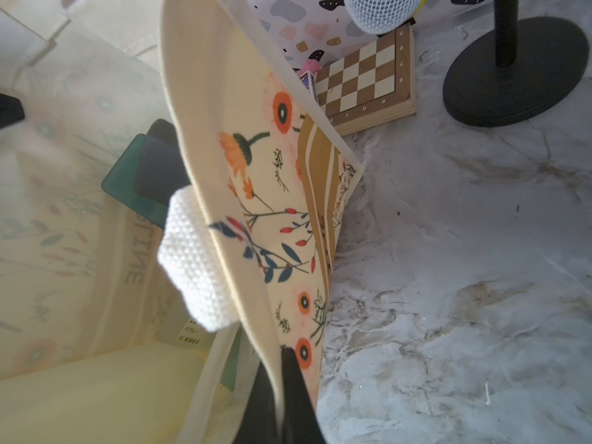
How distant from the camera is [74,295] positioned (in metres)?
0.224

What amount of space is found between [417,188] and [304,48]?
341mm

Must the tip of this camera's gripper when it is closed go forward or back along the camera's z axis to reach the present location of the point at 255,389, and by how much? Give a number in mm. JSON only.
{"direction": "back", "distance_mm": 23}

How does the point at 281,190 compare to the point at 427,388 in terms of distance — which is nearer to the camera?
the point at 281,190

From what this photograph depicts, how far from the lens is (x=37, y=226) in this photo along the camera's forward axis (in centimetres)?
20.5

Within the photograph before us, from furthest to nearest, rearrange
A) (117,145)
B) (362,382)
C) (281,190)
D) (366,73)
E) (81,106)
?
(366,73)
(362,382)
(117,145)
(81,106)
(281,190)

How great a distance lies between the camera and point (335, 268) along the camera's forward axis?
336mm

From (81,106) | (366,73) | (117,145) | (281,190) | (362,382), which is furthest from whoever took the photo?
(366,73)

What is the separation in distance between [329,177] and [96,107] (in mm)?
222

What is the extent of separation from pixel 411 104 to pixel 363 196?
0.122 meters

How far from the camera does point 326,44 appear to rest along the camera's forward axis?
45.5cm

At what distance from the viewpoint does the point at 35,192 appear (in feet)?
0.664

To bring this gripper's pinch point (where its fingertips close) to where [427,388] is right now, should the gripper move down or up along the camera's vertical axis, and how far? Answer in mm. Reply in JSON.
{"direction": "down", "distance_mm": 97}

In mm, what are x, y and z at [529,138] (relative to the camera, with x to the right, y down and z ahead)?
(228, -77, 261)

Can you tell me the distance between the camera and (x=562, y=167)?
241mm

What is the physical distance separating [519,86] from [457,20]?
0.156m

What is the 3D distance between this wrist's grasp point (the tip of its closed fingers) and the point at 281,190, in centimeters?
8.4

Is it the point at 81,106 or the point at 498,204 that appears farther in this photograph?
the point at 498,204

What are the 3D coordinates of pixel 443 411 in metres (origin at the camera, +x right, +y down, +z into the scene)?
(0.132, 0.159, 0.234)

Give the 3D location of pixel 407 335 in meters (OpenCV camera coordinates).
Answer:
(0.114, 0.109, 0.268)

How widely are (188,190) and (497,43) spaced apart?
13.18 inches

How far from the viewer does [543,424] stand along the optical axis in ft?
0.661

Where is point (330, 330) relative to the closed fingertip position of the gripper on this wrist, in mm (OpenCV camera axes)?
(48, 76, 219)

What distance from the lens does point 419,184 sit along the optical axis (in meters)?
0.308

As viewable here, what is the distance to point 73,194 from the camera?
8.77 inches

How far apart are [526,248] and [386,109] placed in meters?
0.207
